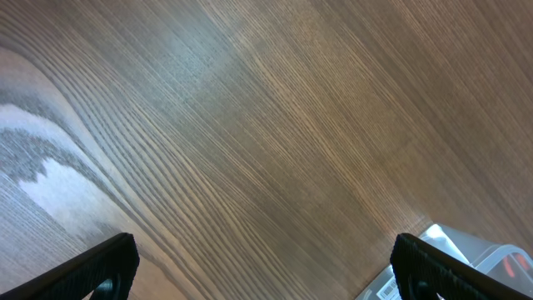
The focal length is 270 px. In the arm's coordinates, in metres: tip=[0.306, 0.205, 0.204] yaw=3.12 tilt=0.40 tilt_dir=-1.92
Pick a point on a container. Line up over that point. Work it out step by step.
Container: pixel (466, 255)
Where the gripper would land: (240, 165)
Offset right in the picture ≈ 0.300 m
Offset up in the picture ≈ -0.123 m
Picture right, in the arm's axes = (cos(yaw), sin(yaw)) = (cos(3.12), sin(3.12)) = (-1.000, 0.022)
Picture up, in the arm's axes = (-sin(yaw), cos(yaw)) = (-0.022, -1.000)
Move = offset right * picture right + offset up * picture up = 0.300 * (-1.000, 0.022) + (-0.123) * (-0.022, -1.000) = (-0.297, 0.130) m
Target = tip + move = (0.306, 0.205) + (-0.297, 0.130) = (0.009, 0.335) m
Length of the move = sqrt((-0.297)^2 + 0.130^2) = 0.324 m
Lined up before moving (within 0.02 m)? 0.324 >= 0.02, so no
